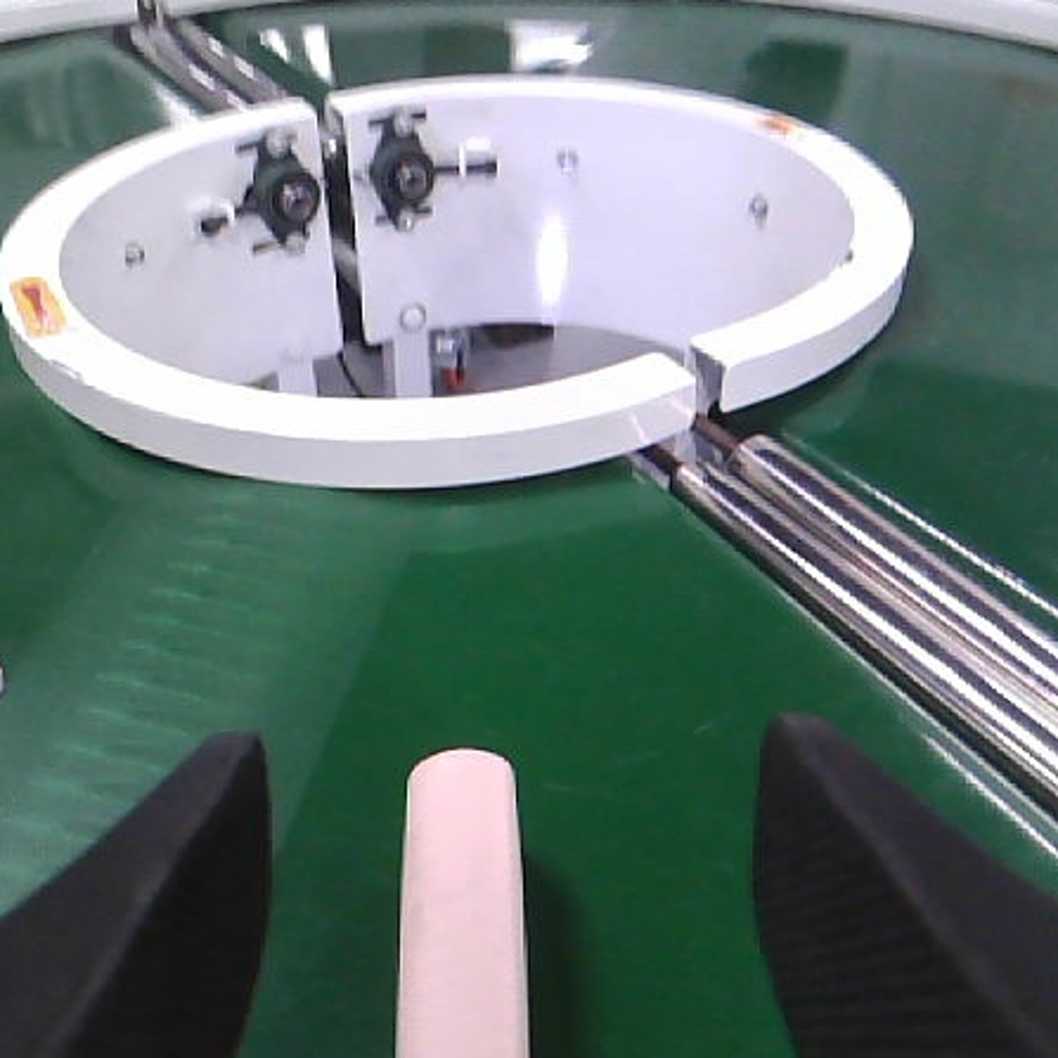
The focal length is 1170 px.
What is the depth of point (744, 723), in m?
0.50
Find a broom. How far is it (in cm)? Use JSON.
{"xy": [462, 938], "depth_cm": 35.7}
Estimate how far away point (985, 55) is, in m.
1.28
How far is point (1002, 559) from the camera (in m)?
0.59
